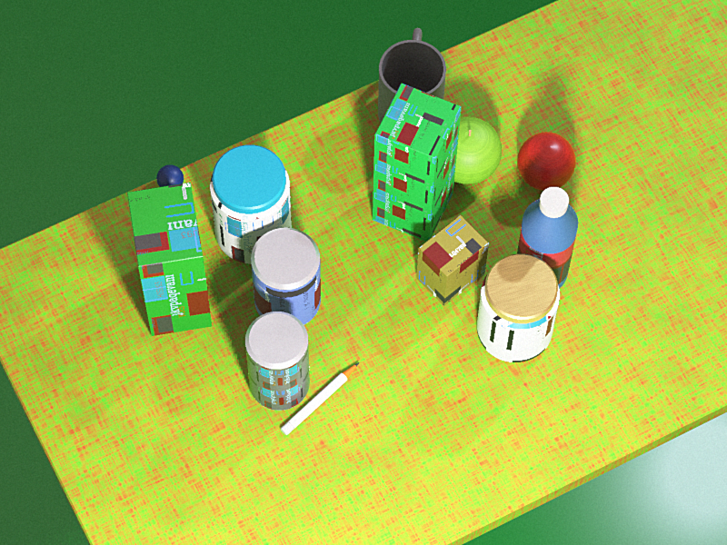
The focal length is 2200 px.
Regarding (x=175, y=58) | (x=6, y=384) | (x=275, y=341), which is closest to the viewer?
(x=275, y=341)

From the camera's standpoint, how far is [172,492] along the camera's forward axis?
235.0cm

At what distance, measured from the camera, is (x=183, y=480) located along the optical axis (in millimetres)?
2356

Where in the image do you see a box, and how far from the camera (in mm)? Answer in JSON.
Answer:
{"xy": [452, 260], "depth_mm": 2386}

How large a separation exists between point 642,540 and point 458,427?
3.259ft

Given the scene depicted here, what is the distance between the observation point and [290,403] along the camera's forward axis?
93.57 inches

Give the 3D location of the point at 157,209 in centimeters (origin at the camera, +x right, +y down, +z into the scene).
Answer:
(-21.5, -6.6, 230.0)

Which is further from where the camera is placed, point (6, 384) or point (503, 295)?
point (6, 384)

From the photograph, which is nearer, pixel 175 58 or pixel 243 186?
pixel 243 186

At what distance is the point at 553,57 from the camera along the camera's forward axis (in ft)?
8.50

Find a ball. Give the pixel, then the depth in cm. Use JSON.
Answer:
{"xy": [546, 161], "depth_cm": 245.8}

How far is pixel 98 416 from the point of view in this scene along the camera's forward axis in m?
2.39

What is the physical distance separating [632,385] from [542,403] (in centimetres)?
10.1

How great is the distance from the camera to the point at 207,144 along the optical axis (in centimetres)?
358.7

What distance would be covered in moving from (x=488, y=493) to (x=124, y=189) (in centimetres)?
135.7

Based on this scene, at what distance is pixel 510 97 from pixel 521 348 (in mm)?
342

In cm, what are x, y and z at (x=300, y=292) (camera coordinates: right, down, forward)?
(-6.8, 2.2, 235.5)

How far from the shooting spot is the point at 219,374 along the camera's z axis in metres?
2.41

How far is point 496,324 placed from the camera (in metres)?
2.34
